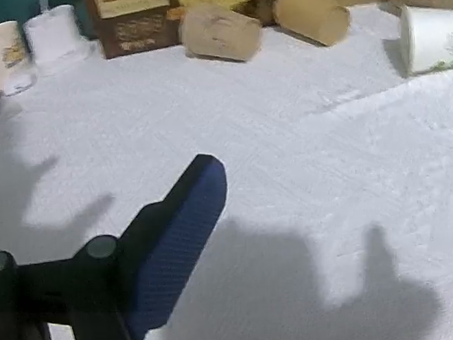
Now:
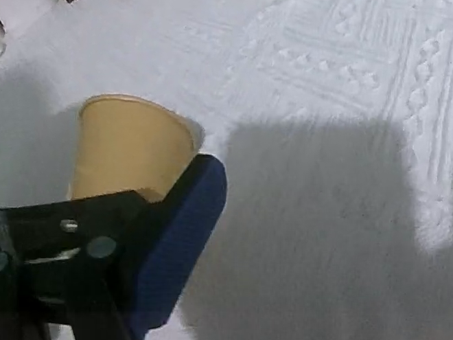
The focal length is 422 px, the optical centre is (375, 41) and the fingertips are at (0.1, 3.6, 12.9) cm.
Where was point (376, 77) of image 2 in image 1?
[394, 182]
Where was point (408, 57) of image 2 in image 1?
[418, 171]
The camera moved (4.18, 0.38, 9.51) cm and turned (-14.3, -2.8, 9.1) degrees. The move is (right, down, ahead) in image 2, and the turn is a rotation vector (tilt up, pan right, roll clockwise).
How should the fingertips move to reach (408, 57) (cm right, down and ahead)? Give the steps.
In image 1: (418, 171)
Lens distortion: too large to triangulate
Depth by eye ≈ 24.5 cm
Right of the camera = (x − centre x) × depth / focal length = (408 − 375) × 24.5 / 422 = 1.9 cm
Down from the camera = (y − centre y) × depth / focal length = (57 − 41) × 24.5 / 422 = 0.9 cm
From the fingertips = (right, down, depth) − fingertips = (1.9, 0.9, 24.5) − (0.1, 3.6, 12.9) = (1.8, -2.7, 11.6) cm
Between the fingers? no
